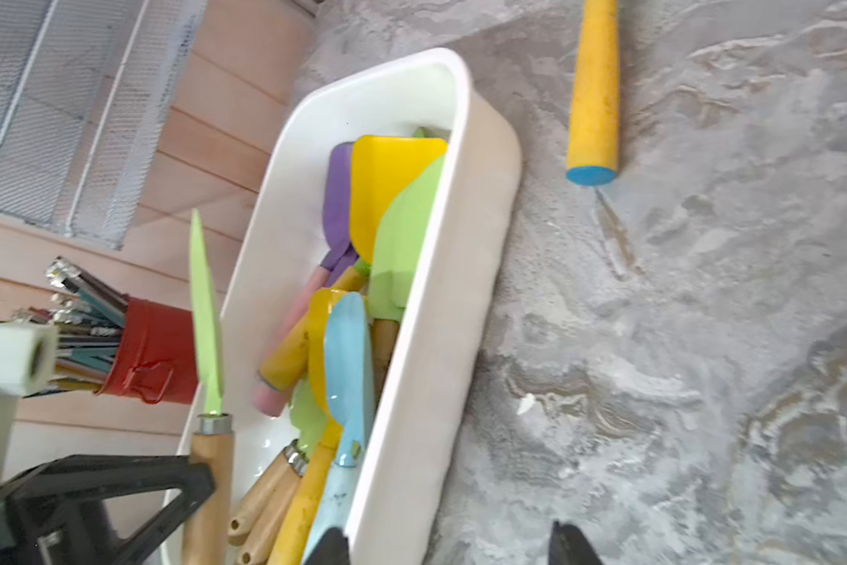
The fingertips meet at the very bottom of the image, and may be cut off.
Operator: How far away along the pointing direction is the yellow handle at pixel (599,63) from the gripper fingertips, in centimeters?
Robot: 21.4 cm
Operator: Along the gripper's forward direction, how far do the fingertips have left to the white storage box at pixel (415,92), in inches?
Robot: 11.2 in
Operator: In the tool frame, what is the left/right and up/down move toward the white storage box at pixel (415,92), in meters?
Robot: left by 0.028 m and up by 0.031 m
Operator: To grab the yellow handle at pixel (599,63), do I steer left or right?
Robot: right
